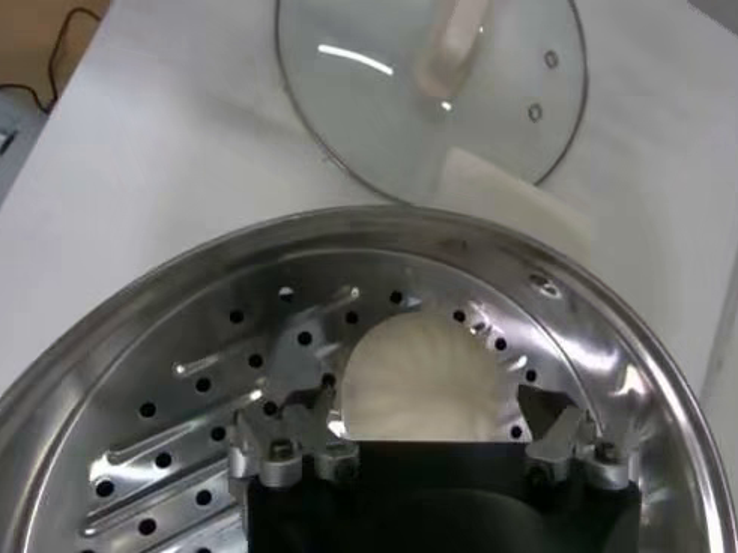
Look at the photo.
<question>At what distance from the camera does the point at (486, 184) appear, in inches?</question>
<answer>16.7</answer>
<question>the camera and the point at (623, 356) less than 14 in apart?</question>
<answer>Yes.</answer>
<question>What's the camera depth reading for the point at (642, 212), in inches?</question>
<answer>18.1</answer>
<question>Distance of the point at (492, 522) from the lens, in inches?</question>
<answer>4.9</answer>
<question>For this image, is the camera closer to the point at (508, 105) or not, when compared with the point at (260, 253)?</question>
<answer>No.</answer>
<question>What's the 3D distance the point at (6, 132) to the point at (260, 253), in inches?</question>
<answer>32.4</answer>
